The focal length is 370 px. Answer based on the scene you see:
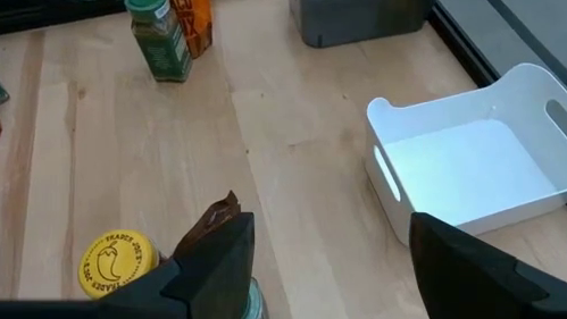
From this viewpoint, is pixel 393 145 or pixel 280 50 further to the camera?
pixel 280 50

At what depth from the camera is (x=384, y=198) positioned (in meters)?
0.354

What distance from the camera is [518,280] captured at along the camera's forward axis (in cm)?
6.3

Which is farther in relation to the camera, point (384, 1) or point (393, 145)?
point (384, 1)

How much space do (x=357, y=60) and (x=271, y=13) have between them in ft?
0.516

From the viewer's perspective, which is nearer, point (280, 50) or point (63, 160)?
point (63, 160)

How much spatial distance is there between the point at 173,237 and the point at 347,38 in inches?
13.14

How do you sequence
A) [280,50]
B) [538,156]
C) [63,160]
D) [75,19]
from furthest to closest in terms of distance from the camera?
[75,19]
[280,50]
[63,160]
[538,156]

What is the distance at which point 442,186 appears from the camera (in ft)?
1.235

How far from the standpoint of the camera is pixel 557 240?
343mm

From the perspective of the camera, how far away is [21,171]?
0.414 metres

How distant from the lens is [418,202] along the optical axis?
1.210 ft

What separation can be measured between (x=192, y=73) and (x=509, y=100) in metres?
0.379

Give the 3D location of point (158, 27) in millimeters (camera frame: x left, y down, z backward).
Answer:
(137, -144, -408)

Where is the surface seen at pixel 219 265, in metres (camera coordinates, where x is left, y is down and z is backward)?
(0.012, 0.021, -0.072)

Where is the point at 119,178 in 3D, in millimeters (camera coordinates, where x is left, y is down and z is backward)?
(177, 21, -403)

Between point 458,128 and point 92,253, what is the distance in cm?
37.8

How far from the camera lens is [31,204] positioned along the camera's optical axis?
15.40 inches

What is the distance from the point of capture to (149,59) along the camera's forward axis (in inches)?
17.59

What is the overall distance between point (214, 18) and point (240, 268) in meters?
0.522

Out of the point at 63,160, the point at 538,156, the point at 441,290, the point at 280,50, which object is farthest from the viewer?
the point at 280,50

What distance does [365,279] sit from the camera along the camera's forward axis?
13.14 inches

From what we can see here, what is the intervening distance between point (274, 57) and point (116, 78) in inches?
8.18
